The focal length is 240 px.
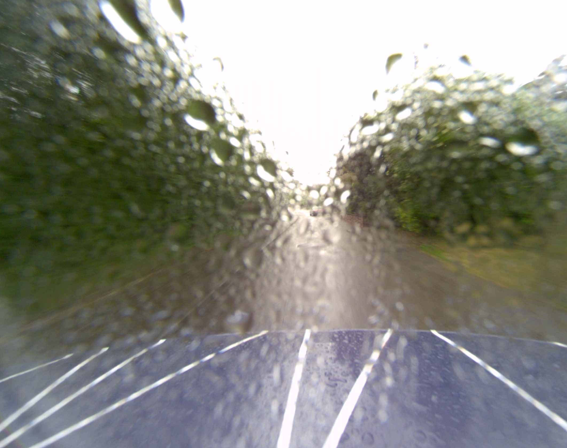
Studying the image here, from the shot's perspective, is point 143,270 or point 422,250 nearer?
point 143,270

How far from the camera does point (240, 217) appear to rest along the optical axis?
13.0 metres

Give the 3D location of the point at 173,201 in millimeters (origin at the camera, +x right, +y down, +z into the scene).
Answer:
(-3001, -639, 7120)

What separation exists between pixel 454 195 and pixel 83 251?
8812 millimetres

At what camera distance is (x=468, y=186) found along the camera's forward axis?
6572 mm

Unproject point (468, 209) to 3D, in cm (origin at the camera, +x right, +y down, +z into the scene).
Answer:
(550, -43, 663)

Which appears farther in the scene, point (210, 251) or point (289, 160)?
point (289, 160)

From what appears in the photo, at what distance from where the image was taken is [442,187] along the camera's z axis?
6696 mm

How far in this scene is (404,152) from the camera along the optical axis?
22.3ft

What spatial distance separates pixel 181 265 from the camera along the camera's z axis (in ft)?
22.2

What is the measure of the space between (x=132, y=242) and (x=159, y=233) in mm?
1437

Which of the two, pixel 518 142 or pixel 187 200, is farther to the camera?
pixel 187 200

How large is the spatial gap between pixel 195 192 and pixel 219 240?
8.58 ft

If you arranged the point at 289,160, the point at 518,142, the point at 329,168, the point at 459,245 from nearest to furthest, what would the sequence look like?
the point at 518,142, the point at 459,245, the point at 289,160, the point at 329,168

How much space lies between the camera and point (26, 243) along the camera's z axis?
3.98 metres

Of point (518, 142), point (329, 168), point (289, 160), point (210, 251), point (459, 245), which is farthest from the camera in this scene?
point (329, 168)

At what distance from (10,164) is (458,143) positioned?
8334mm

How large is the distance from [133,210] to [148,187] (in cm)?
126

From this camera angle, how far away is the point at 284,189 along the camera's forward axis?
20.8 metres

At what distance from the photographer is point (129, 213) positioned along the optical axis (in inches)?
183

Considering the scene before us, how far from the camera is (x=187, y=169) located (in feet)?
19.6

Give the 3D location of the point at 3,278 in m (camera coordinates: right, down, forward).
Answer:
(-3.72, 0.70, 3.77)

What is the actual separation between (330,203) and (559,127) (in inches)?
1362
